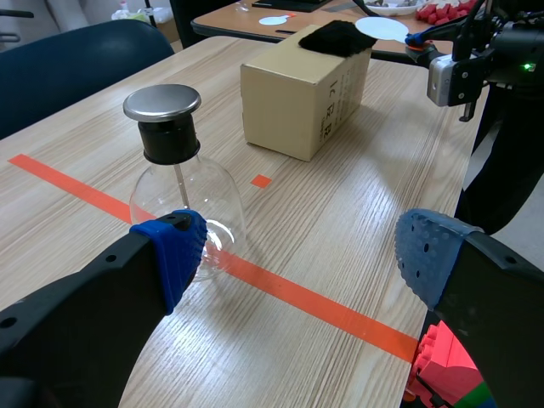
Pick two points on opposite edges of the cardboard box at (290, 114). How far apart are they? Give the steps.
True size: about 12.3 cm
Edges: (278, 151), (312, 52)
Size in the image = sqrt((312 - 278)^2 + (151 - 52)^2) = 105 px
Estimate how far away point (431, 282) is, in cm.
10.3
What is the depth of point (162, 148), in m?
0.224
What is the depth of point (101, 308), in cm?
7.7
